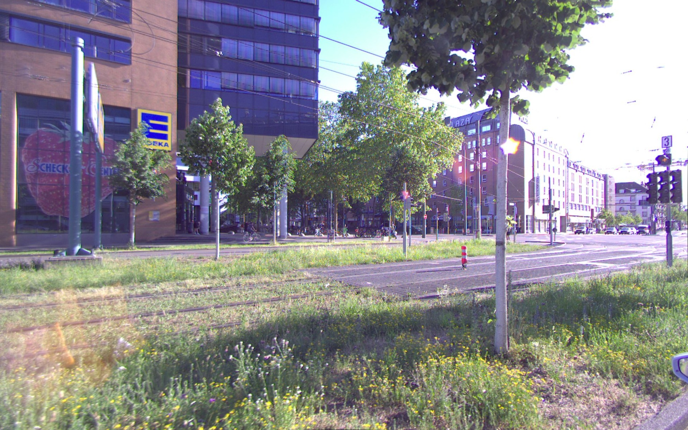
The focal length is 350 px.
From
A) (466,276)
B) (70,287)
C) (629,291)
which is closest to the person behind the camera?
(629,291)

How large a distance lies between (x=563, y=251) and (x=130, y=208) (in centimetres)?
3068

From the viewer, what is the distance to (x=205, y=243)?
25.4 meters

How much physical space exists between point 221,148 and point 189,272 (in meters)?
4.86

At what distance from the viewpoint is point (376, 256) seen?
15375mm

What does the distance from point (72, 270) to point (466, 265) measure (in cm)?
1294

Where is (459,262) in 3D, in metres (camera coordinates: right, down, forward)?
(4.64, 1.76, 14.50)

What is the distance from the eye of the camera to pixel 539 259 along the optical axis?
15.1 meters

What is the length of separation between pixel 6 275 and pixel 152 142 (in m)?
22.4

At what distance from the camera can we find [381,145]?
35.9 metres

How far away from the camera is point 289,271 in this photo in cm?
1152

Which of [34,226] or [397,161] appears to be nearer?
[397,161]

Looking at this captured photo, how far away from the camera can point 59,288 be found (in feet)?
27.4

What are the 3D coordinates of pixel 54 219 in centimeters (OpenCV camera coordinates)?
(-2491, 14, 3008)

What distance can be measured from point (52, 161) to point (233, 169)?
20.6 metres

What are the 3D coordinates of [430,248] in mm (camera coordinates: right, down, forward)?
(4739, 1694, 19935)

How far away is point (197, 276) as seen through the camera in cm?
1042

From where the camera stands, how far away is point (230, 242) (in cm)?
2655

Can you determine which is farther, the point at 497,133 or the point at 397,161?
the point at 397,161

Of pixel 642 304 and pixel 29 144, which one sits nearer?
pixel 642 304

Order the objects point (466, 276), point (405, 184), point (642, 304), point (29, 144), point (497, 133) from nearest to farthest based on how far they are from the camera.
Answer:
point (497, 133), point (642, 304), point (466, 276), point (405, 184), point (29, 144)

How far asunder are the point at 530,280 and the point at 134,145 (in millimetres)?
22722

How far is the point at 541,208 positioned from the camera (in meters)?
76.6
